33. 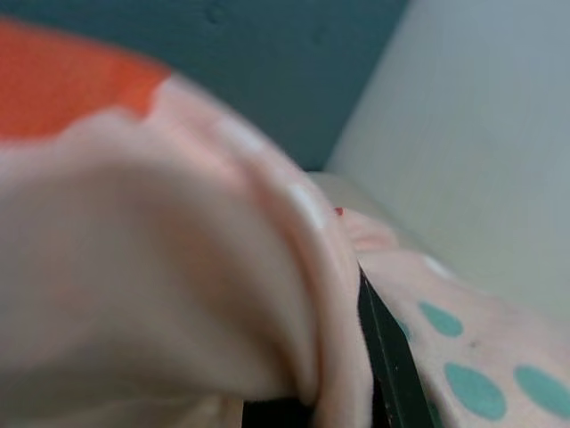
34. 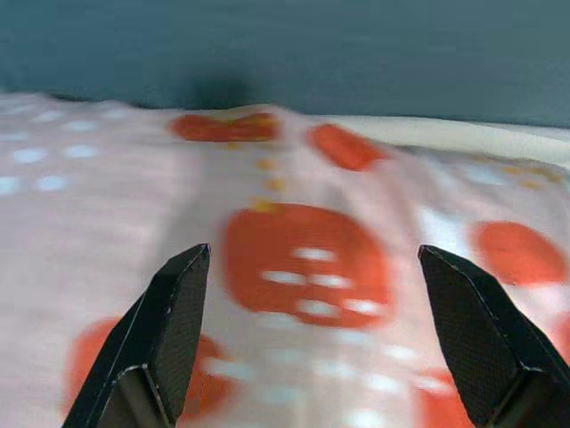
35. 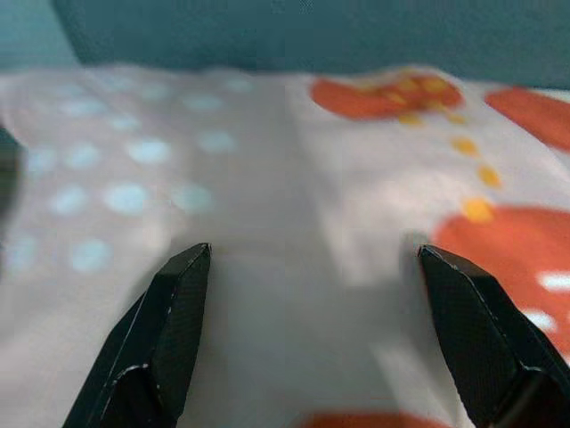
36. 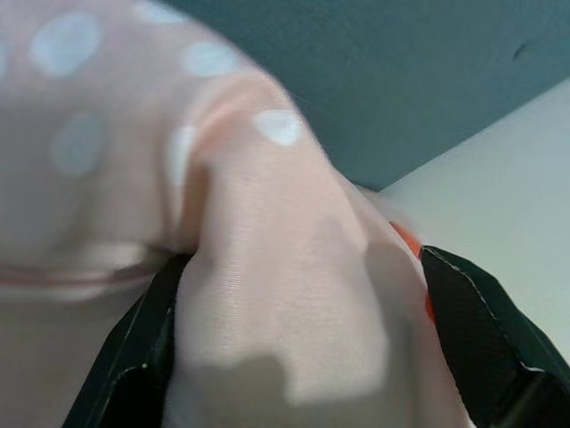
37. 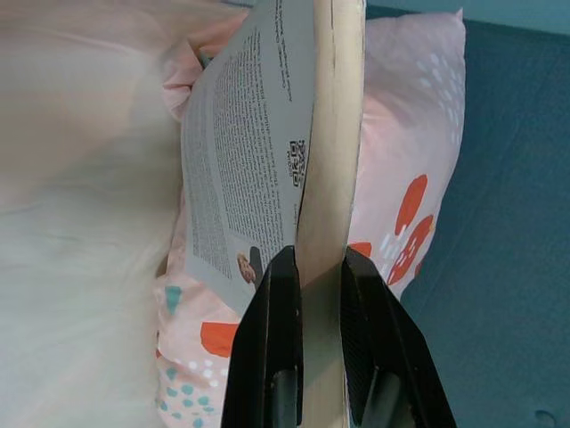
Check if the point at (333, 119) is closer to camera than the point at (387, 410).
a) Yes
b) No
b
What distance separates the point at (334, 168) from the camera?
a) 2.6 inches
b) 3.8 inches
b
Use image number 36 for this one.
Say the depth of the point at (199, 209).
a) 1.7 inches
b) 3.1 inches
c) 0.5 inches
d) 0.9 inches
b
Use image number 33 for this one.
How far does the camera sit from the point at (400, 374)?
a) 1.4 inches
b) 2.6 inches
b
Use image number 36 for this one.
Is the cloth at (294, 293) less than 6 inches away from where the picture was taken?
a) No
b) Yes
b
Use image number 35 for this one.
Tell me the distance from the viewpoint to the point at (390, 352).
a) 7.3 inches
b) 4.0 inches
b
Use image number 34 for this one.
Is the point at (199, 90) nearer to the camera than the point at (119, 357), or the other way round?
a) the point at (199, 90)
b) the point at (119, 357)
b
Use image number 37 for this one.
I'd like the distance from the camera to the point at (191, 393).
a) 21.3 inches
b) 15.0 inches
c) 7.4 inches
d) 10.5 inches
b
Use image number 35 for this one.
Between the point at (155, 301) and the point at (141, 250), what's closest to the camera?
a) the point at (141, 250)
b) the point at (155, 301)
b
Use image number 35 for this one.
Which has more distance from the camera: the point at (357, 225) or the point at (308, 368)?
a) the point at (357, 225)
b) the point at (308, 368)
a
